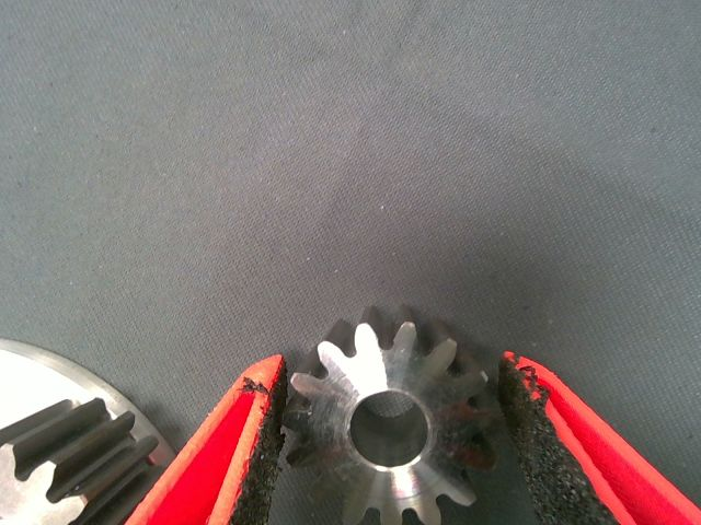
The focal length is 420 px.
Q1. What's the camera's distance to the smaller gear near (389,432), in cm? Leave out the unit.
A1. 8.9

Q2. Give me the depth of point (372,252). In cm, please. Leave out the unit.
A2. 10.3

Q3. Depth to point (389,333), please. In cm, please. Leave out the unit.
A3. 9.5

Q4. How far into the scene is point (485,323), counting from the camera, in cm? Leave out the unit.
A4. 10.3

Q5. Give me the direct distance from the smaller gear near (389,432) to point (382,123). In cm, please. Leave out the unit.
A5. 7.1

Q6. camera to point (635,342) distance pls
In cm, please. Leave out the unit.
A6. 10.1

Q7. Give me the depth of point (567,47). In cm, please. Leave out the unit.
A7. 9.8

